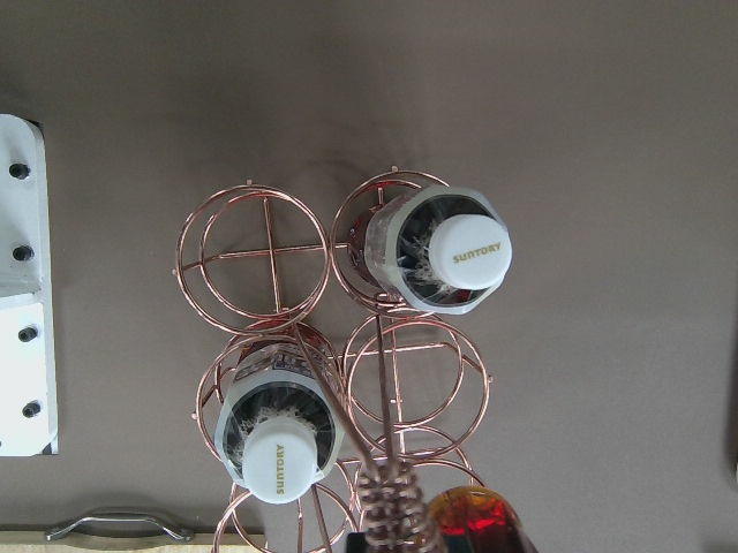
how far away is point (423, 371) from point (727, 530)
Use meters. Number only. 0.322
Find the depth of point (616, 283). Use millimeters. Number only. 441
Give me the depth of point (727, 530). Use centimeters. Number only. 48.4
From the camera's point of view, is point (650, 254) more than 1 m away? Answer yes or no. no
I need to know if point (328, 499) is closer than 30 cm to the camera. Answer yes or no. no
